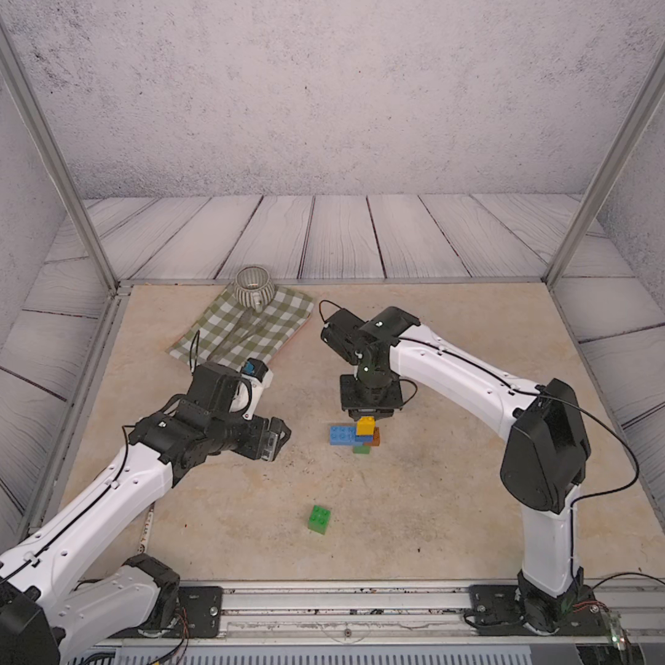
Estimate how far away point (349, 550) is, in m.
0.812
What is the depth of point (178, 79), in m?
0.887
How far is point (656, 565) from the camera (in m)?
0.798
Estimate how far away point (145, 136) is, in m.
0.967
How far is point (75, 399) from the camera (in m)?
1.066
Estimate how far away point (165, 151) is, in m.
0.995
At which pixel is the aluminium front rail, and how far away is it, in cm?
(282, 617), 75.1 cm
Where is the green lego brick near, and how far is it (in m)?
(319, 519), 0.812 m
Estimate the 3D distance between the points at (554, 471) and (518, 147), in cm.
74.3
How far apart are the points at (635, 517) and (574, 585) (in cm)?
31.9
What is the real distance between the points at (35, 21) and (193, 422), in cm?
75.4
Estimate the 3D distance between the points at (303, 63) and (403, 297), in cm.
60.2
